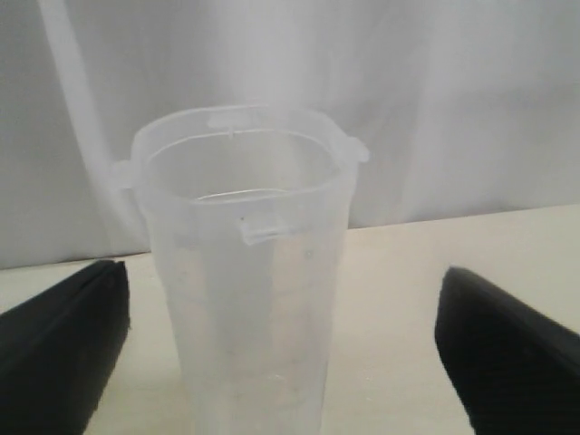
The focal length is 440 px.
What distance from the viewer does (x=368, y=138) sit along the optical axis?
37.3 centimetres

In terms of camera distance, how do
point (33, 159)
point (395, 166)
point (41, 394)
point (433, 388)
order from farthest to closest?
1. point (395, 166)
2. point (33, 159)
3. point (433, 388)
4. point (41, 394)

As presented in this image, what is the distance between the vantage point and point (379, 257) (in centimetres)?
36.4

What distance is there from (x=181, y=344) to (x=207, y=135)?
15.4 cm

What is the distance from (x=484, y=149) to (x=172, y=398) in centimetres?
32.3

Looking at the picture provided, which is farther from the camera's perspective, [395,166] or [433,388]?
[395,166]

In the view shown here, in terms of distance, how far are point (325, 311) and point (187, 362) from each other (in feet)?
0.324

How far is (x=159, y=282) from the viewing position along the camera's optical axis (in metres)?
0.337

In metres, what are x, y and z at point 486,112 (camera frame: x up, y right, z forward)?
(0.072, 0.168, 0.382)

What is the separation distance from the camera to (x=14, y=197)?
1.104ft

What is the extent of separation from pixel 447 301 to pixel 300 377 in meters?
0.188

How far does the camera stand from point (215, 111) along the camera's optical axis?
1.091ft

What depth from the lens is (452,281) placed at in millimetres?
98

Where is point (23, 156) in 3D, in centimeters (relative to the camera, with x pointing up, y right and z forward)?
(2.9, -18.9, 32.0)

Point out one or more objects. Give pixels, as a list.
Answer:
- beaker [245,272]

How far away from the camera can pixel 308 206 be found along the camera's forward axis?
0.397 m

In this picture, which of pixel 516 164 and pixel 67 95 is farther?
pixel 516 164

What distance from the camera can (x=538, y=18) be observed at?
34.6 cm
